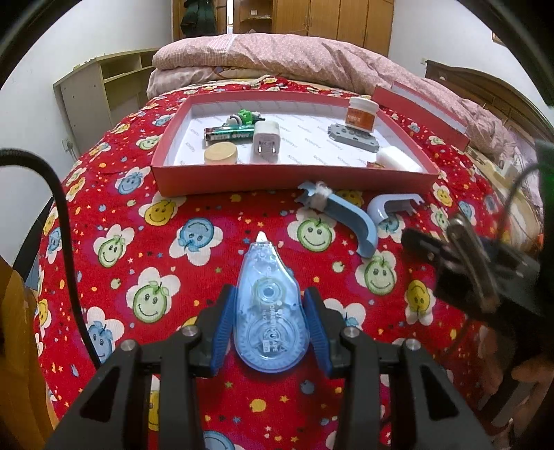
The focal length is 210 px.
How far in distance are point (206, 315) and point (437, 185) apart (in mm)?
296

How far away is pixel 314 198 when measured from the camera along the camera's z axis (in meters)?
0.154

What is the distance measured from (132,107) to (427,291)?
226.2 centimetres

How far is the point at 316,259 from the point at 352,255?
2.8cm

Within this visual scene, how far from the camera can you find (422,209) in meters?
0.180

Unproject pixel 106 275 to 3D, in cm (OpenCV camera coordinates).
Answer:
(-12.1, 2.9, 12.3)

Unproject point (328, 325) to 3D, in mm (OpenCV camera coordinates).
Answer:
(26, 39, 84)

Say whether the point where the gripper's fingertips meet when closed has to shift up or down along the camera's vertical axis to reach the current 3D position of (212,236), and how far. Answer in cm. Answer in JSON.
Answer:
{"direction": "up", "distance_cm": 3.5}

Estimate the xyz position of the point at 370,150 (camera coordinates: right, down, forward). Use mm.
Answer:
(123, -104, 220)

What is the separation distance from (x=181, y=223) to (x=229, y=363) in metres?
0.105

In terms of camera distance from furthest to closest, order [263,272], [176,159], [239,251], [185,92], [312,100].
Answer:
[185,92]
[312,100]
[176,159]
[239,251]
[263,272]

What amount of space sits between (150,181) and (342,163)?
19.0 cm

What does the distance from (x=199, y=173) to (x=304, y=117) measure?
192 millimetres

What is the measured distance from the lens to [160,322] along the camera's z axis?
0.114 meters

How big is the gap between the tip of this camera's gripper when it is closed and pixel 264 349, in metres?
0.039

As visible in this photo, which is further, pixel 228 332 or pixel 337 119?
pixel 337 119

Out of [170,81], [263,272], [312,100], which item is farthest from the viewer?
[170,81]

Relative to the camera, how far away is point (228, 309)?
0.329ft

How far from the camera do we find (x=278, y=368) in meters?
0.097

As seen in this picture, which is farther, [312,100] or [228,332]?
[312,100]

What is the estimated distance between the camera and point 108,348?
0.096m

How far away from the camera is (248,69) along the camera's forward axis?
0.576 meters

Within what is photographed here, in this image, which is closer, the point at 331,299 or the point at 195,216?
the point at 331,299

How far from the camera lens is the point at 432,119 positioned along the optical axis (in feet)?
1.070

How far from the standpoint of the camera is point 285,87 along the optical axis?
0.413m

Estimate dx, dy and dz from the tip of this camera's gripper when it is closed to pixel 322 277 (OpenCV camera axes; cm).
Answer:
(3.6, -0.8, 0.6)

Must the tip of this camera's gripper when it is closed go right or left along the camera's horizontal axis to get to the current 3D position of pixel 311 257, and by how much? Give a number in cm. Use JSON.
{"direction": "right", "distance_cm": 3.0}
